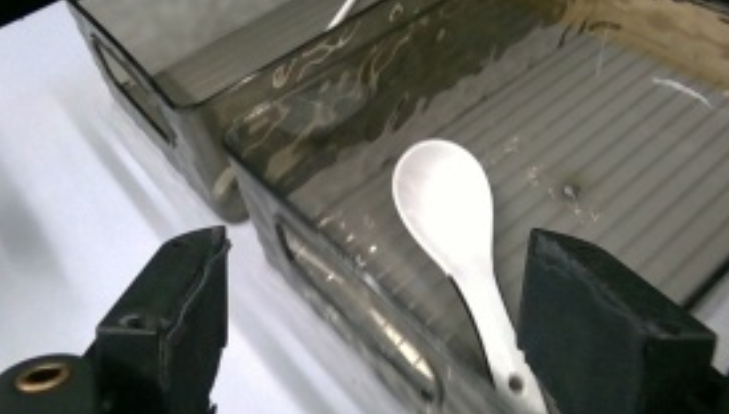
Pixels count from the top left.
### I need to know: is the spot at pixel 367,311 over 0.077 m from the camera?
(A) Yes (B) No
A

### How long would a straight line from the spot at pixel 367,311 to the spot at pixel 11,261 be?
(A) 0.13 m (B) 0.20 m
B

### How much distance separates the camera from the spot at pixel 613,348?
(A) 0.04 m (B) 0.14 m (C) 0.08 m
C

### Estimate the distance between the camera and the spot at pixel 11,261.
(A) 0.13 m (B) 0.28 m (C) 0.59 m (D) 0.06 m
B

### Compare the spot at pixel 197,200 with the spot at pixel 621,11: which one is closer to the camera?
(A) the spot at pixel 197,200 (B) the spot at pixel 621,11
A

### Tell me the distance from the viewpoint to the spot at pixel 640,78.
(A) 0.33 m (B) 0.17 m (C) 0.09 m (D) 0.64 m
A

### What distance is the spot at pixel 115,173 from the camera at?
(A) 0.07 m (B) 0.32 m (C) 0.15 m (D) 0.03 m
B

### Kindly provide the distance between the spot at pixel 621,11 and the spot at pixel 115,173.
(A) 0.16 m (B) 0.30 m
B

